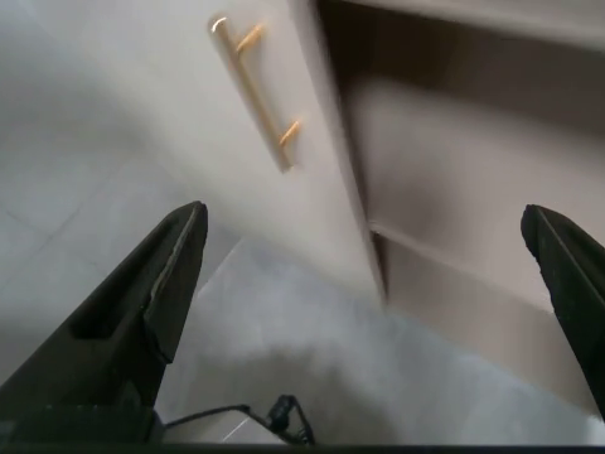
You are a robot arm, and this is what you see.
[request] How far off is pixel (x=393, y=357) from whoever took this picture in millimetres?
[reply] 825mm.
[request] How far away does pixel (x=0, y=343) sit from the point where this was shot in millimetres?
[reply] 686mm.
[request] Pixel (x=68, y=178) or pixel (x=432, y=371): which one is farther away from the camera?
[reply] Pixel (x=432, y=371).
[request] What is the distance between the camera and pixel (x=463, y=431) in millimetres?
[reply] 729mm.
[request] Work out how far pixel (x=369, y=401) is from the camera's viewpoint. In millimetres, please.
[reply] 797mm.
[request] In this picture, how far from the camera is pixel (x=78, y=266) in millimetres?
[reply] 734mm.
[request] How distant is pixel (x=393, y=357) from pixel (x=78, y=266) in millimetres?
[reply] 604mm.
